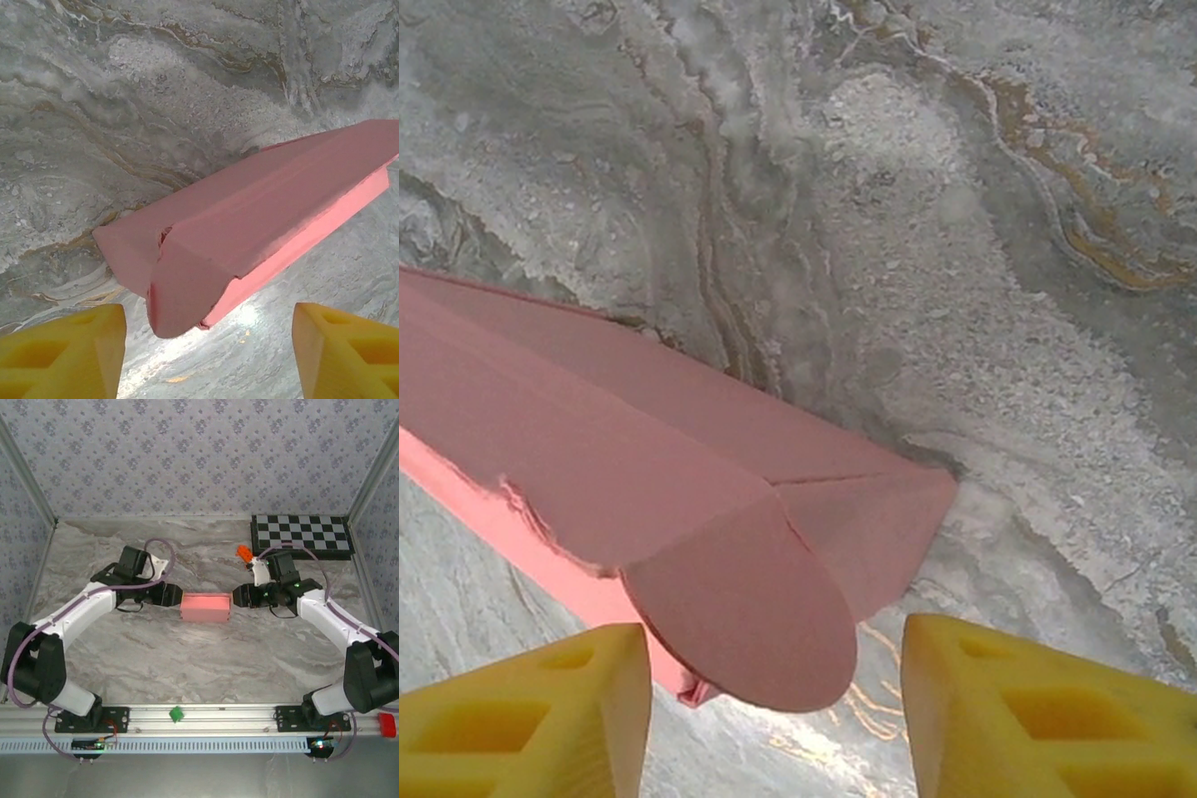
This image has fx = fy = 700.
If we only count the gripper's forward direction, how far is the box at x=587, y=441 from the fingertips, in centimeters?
3.7 cm
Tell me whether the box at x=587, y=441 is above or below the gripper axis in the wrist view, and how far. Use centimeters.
up by 1.1 cm
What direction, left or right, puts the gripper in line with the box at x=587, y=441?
left
